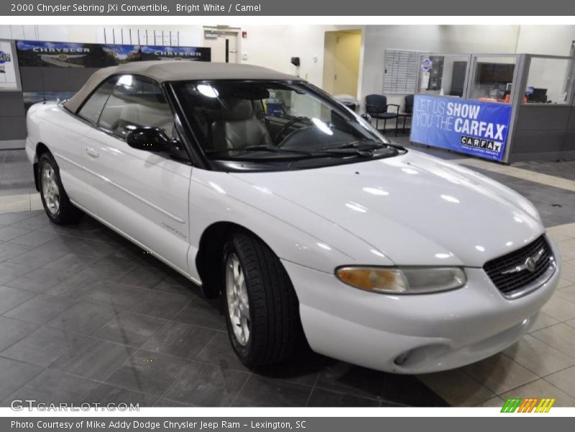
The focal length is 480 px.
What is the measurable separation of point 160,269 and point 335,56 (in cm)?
1025

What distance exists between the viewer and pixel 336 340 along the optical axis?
71.5 inches

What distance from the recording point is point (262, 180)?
2.14 metres

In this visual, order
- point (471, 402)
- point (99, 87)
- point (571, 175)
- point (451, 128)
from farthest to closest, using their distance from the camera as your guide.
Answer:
1. point (451, 128)
2. point (571, 175)
3. point (99, 87)
4. point (471, 402)

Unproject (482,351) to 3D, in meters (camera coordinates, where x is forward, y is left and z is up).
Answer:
(1.87, -0.75, -0.52)

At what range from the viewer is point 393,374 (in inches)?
87.4

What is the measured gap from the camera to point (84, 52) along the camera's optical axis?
862cm

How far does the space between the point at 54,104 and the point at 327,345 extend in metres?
3.38

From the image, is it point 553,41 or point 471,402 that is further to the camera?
point 553,41

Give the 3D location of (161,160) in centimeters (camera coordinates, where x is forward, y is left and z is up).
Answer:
(252, 66, 29)

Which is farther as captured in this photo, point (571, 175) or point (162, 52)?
point (162, 52)

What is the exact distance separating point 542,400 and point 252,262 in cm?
139

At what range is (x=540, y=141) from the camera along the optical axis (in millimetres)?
7844

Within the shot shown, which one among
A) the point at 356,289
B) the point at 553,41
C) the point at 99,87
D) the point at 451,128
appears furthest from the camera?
the point at 553,41

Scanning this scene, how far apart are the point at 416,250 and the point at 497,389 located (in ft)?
2.93

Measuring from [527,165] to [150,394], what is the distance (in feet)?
23.3

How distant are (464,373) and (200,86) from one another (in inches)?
79.0

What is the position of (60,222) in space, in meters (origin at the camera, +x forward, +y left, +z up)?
(4.00, 1.88, -0.06)

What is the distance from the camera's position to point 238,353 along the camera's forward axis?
225 centimetres

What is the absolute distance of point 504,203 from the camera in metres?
2.24

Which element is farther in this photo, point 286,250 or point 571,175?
point 571,175

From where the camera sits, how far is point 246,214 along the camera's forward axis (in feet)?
6.62

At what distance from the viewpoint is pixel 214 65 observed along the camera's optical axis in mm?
3039
